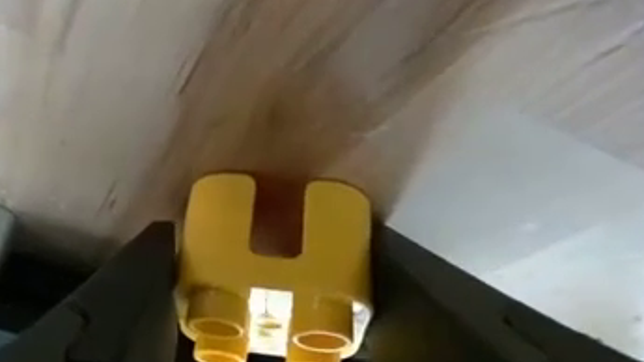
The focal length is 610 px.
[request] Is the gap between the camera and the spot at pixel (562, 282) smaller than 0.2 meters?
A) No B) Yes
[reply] B)
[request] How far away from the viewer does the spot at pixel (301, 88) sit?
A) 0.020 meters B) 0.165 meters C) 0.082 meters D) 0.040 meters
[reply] C)
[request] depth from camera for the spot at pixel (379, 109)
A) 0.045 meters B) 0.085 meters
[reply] B)
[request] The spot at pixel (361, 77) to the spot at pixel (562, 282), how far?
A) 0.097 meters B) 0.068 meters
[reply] B)
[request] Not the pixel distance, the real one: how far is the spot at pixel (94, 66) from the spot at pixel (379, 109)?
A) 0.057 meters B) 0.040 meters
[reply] B)
